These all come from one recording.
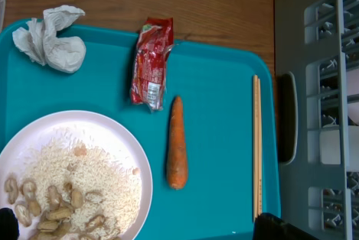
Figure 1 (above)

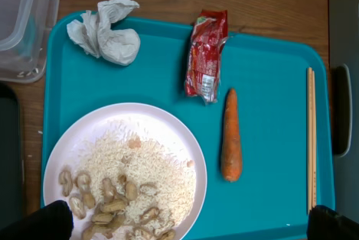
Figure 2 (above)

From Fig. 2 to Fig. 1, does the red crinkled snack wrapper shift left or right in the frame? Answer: left
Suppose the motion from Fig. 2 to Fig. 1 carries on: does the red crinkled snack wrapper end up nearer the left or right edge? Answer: left
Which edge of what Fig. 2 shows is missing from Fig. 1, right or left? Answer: left
